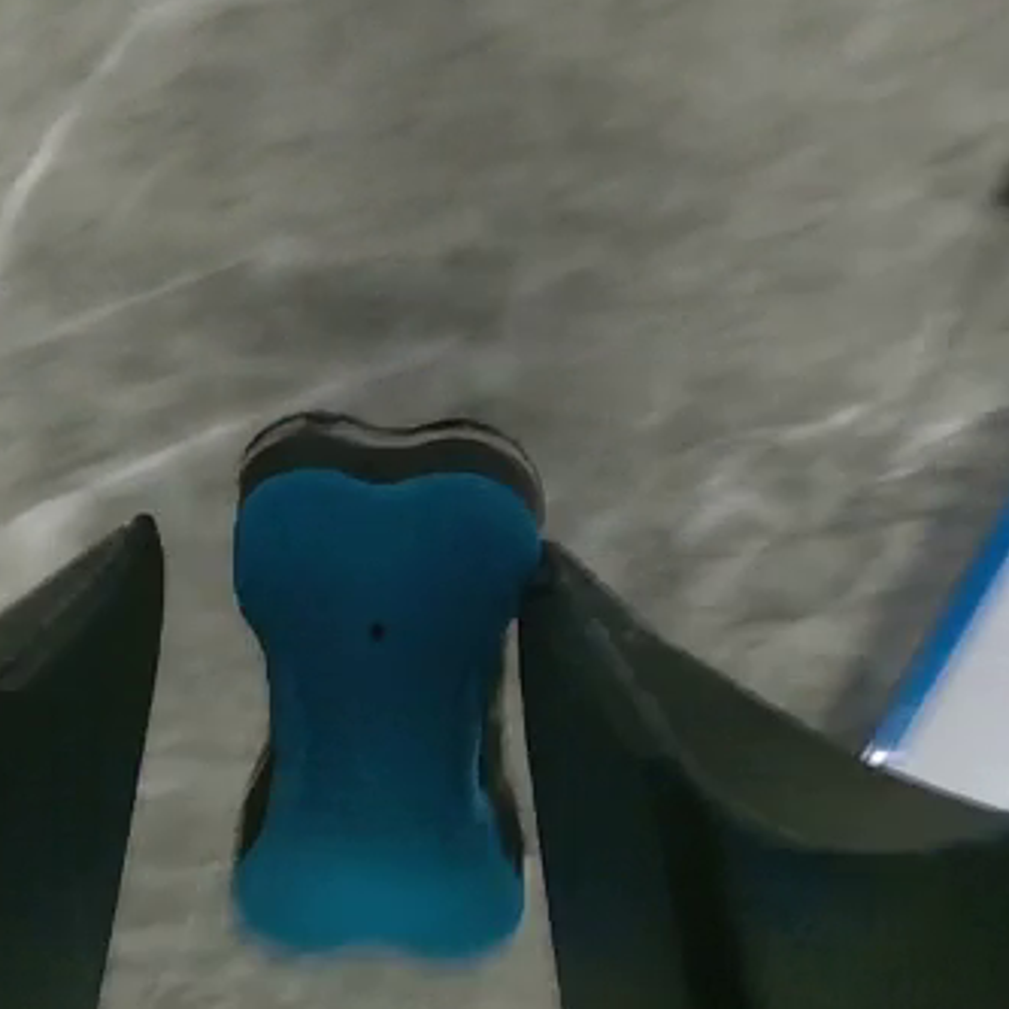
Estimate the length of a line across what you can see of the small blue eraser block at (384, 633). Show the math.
Real size ≈ 6.5 cm
Edge pixels: (371, 947), (394, 429)
Size in pixels = √((394 - 371)² + (947 - 429)²) = 519 px
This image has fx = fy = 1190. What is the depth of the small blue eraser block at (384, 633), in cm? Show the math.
Distance = focal length × real size / size in pixels = 1190 × 6.5 / 519 = 14.9 cm
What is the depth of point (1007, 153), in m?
0.229
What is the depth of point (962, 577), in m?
0.266
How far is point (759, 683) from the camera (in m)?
0.265
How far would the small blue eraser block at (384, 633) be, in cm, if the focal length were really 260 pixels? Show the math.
Distance = focal length × real size / size in pixels = 260 × 6.5 / 519 = 3.3 cm
